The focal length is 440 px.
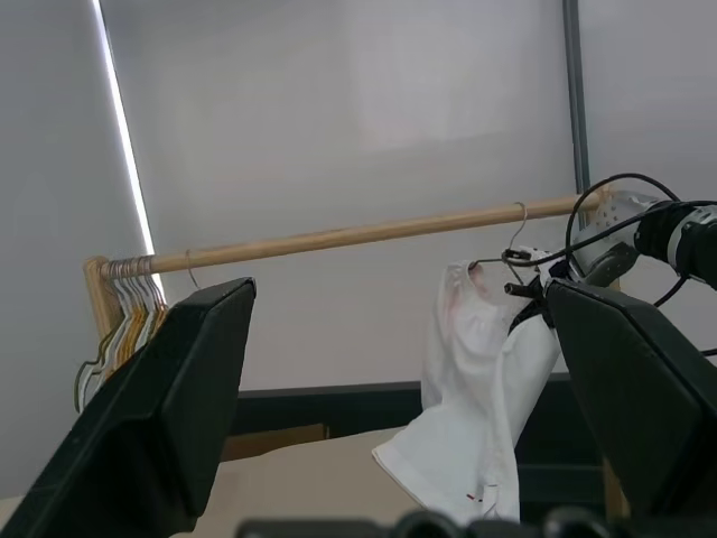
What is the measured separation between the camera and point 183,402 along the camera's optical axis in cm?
6.6

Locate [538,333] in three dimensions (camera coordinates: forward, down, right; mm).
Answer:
(509, 75, 210)

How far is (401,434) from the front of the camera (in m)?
0.649

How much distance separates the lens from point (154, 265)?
0.672 meters

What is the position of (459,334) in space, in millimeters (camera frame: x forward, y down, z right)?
(622, 92, 145)

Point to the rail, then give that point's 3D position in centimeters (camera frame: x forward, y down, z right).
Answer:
(359,235), at (70.1, -5.3, 0.3)

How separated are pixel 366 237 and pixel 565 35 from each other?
77.1cm

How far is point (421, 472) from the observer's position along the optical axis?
1.899 feet

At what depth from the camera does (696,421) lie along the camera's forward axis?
6.1 cm

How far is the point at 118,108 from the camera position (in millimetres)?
1271

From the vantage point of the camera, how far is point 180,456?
0.214 feet

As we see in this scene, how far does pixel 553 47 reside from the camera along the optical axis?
1.044m

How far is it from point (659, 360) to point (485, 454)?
502 mm

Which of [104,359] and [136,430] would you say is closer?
[136,430]

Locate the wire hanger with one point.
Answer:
(518,232)

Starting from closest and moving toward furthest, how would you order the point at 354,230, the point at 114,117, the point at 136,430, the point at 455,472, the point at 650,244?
the point at 136,430
the point at 650,244
the point at 455,472
the point at 354,230
the point at 114,117

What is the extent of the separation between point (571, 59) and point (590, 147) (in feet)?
0.685

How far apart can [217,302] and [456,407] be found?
0.581 meters

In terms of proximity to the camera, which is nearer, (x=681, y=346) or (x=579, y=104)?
(x=681, y=346)
